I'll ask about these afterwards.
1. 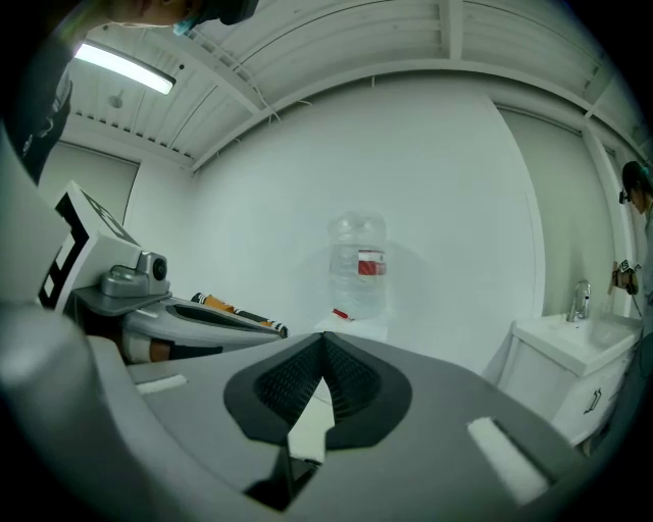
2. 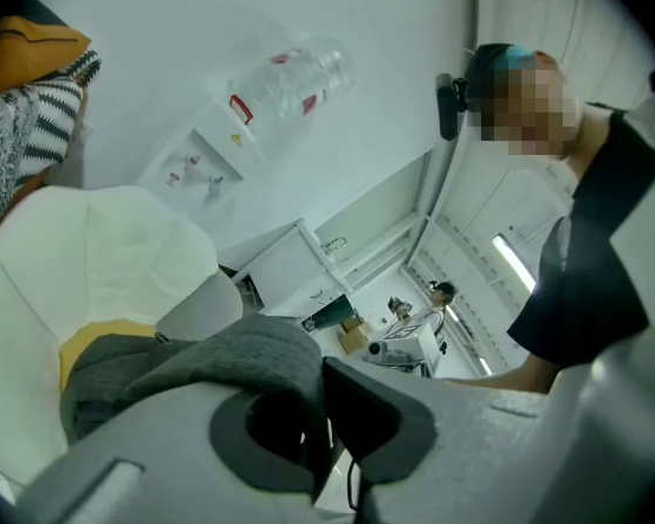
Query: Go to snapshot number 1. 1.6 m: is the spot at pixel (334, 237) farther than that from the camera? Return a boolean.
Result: False
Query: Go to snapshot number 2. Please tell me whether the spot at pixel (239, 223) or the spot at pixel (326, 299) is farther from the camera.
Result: Probably the spot at pixel (326, 299).
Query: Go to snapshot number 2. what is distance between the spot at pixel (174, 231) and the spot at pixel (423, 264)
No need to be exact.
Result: Roughly 4.9 m.
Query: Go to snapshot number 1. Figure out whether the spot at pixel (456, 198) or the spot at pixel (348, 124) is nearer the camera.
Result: The spot at pixel (456, 198), I think.
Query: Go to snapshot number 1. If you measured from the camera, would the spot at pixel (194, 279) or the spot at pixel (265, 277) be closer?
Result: It looks like the spot at pixel (265, 277) is nearer.
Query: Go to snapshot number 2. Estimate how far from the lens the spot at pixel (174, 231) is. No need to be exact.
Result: Looks like 0.4 m.
